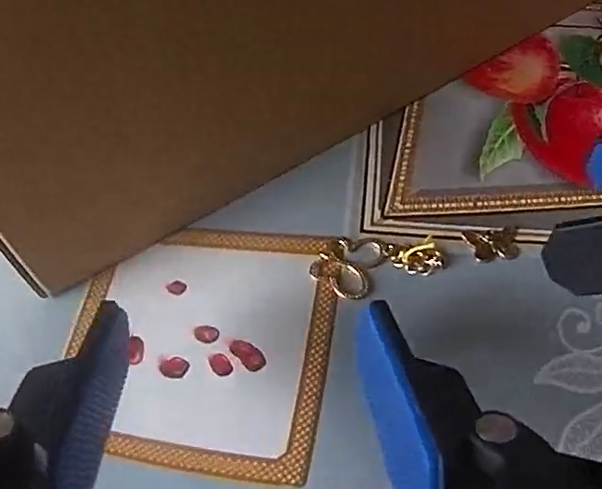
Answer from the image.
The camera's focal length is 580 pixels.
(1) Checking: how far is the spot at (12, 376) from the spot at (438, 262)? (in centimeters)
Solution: approx 11.8 cm
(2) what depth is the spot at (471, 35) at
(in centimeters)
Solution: Close to 17.3 cm.
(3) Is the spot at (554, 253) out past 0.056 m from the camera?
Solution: Yes
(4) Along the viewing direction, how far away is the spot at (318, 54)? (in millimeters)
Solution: It's 138 mm away.
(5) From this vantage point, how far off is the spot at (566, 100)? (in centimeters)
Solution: That's 18.0 cm.
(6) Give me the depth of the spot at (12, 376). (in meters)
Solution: Approximately 0.139 m.
